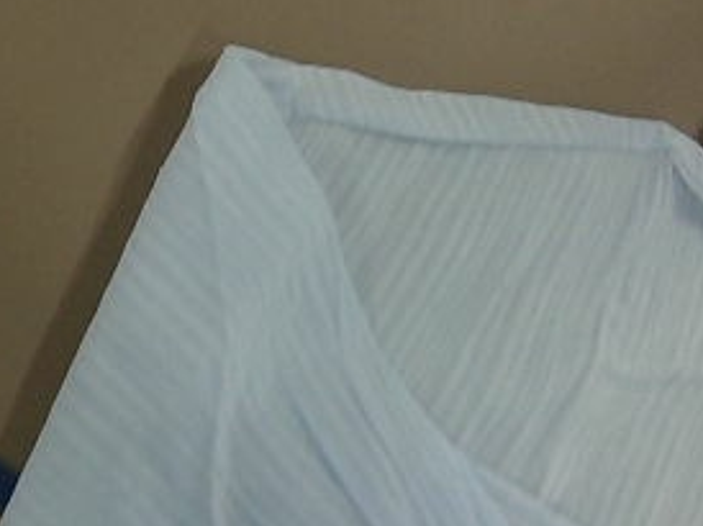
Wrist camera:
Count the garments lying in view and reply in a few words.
One garment
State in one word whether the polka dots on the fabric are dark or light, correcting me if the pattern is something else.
Stripes
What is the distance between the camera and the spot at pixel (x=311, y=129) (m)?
0.347 meters
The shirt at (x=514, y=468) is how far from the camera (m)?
0.364 meters
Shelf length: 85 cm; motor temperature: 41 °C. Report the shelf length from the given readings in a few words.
85 cm
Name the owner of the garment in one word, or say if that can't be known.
Unknown
